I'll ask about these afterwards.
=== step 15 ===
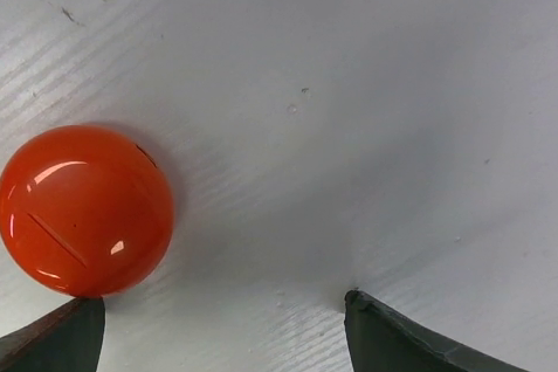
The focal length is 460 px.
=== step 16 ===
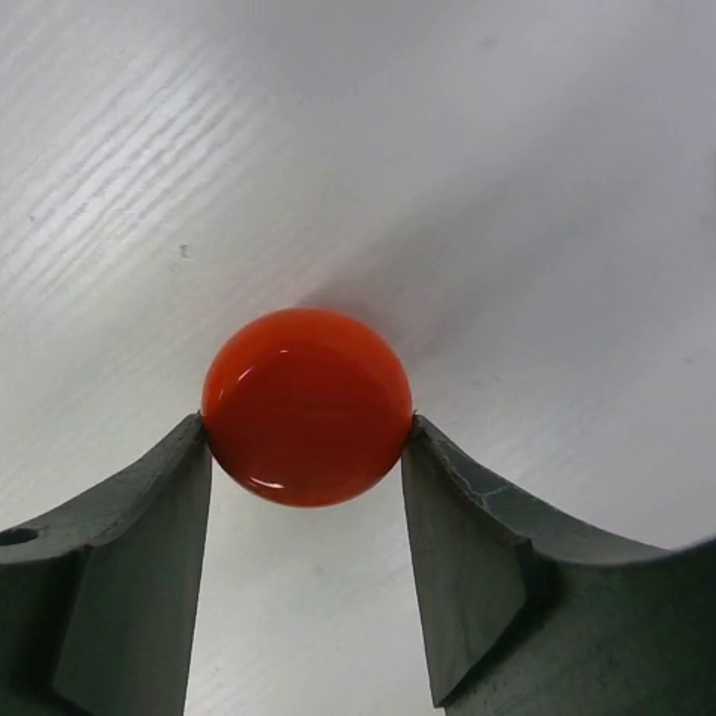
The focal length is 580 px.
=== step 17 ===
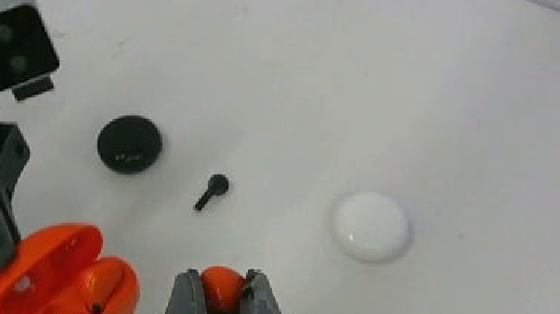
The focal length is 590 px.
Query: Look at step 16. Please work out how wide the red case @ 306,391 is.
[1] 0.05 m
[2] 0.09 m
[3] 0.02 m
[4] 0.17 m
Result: 1
